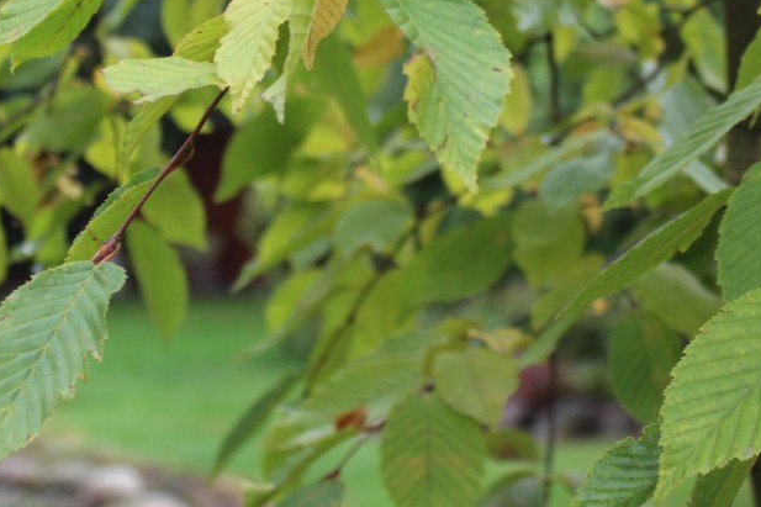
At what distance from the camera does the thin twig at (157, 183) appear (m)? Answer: 0.684 m
